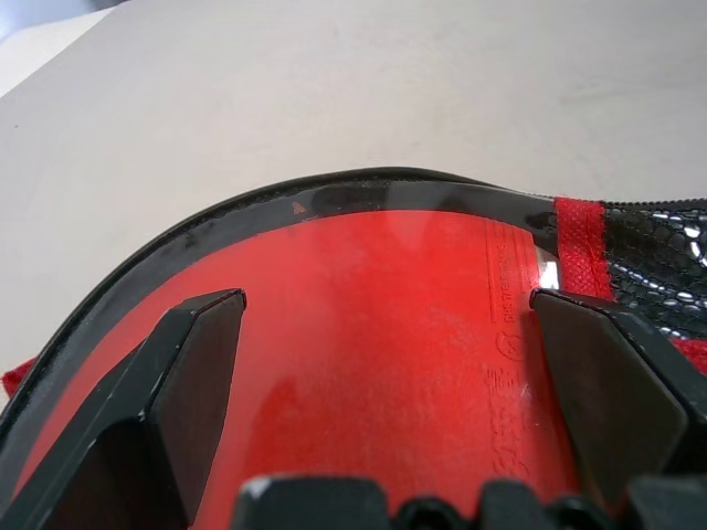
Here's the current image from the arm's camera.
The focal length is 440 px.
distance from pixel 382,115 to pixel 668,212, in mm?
138 mm
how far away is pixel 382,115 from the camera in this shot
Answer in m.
0.210 m
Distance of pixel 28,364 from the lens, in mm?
156 mm
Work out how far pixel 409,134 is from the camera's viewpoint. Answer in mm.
194 mm
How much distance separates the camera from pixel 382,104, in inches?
8.5 in
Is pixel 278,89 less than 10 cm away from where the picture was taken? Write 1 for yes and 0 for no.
0
